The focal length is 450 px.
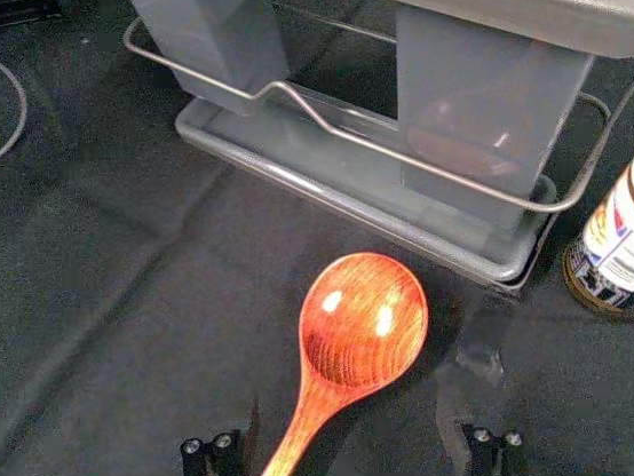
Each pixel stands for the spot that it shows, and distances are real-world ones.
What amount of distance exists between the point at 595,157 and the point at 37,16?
1.012ft

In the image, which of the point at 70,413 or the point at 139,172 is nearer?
the point at 70,413

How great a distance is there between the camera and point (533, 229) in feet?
0.738

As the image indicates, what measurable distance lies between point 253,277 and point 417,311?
98 millimetres

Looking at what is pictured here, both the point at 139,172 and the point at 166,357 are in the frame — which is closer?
the point at 166,357

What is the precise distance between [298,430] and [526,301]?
0.428 ft

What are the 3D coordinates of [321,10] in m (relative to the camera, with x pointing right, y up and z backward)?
(0.003, 0.181, -0.355)

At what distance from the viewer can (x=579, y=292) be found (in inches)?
8.47

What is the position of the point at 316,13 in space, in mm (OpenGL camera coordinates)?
(0, 179, -356)

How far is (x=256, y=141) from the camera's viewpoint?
28.7 cm

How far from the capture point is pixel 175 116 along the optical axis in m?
0.326

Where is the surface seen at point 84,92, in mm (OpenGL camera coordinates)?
(-185, 116, -355)

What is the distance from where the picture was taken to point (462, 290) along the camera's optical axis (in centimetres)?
23.5

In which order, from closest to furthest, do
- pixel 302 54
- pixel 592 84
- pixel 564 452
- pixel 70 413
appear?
pixel 564 452 → pixel 70 413 → pixel 592 84 → pixel 302 54

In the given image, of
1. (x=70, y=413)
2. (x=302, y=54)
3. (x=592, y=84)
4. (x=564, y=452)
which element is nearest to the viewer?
(x=564, y=452)

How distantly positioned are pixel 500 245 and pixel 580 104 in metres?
0.125

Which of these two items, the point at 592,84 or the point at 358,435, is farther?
the point at 592,84

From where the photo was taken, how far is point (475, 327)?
0.227 metres

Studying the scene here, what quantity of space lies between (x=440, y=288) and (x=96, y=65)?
1.065ft

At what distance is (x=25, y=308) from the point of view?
0.282 m

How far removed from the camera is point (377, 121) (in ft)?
0.915

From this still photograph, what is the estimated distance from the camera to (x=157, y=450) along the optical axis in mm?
232

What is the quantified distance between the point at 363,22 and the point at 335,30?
0.023m
